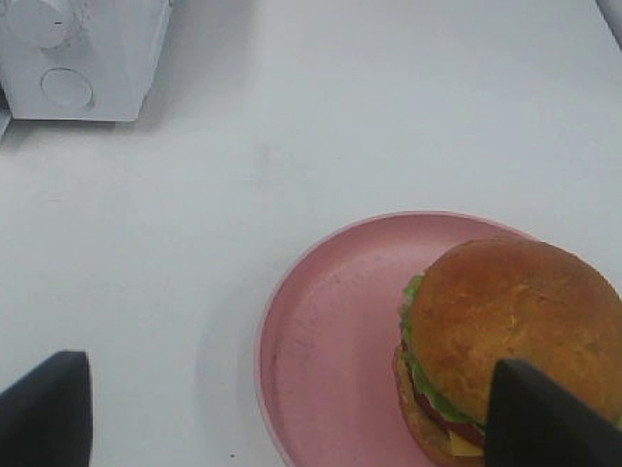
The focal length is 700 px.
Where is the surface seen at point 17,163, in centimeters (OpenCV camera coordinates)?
(-21.3, -5.1, 50.9)

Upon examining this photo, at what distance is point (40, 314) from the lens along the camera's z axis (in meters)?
0.422

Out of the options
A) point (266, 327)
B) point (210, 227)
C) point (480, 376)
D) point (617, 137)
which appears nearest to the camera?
point (480, 376)

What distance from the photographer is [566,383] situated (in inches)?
11.04

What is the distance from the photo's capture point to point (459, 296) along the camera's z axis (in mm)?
302

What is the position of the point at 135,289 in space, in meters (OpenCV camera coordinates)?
(-0.109, 0.035, 0.436)

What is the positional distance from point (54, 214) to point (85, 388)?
0.392m

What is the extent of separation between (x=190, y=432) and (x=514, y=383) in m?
0.293

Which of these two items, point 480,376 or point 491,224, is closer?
point 480,376

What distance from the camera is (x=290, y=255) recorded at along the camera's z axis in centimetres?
45.7

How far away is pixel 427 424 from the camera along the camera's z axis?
13.39 inches

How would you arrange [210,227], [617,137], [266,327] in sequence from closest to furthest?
1. [266,327]
2. [210,227]
3. [617,137]

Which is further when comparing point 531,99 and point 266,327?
point 531,99

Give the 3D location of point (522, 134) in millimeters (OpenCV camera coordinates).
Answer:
(162, -76, 542)

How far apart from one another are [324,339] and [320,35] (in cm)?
32.4

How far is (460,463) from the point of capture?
1.108 feet

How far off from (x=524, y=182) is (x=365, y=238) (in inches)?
5.56

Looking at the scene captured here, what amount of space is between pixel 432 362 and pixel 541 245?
7.5cm

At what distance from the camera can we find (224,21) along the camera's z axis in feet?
2.090

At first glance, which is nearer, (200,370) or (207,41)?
(200,370)

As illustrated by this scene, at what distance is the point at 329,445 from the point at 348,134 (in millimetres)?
254

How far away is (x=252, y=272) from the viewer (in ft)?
1.464

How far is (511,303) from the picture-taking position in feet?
0.951
